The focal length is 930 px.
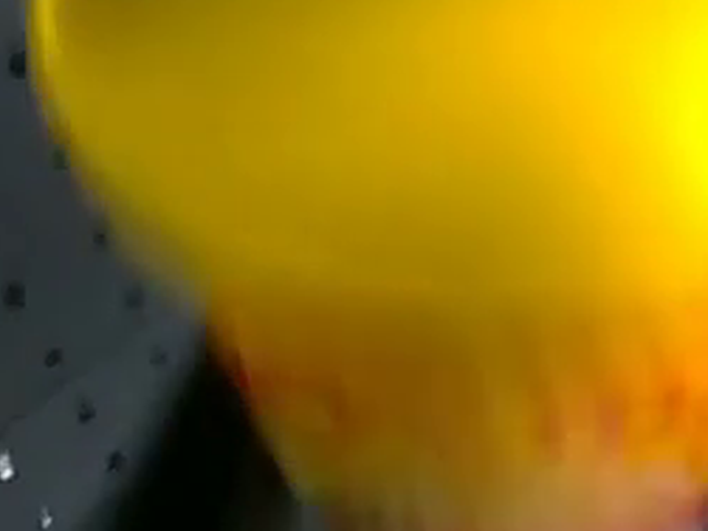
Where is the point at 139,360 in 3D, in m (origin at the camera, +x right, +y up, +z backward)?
(-0.061, -0.028, -0.272)

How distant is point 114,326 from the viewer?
261mm

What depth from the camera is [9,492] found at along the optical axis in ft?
0.86

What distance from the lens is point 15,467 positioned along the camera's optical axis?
0.851 ft

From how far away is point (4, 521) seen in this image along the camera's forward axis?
0.869ft

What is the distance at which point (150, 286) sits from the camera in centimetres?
26.3

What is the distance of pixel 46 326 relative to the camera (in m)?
0.25

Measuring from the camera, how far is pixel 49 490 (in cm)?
27.0

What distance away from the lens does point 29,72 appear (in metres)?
0.22

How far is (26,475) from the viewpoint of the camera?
0.26m
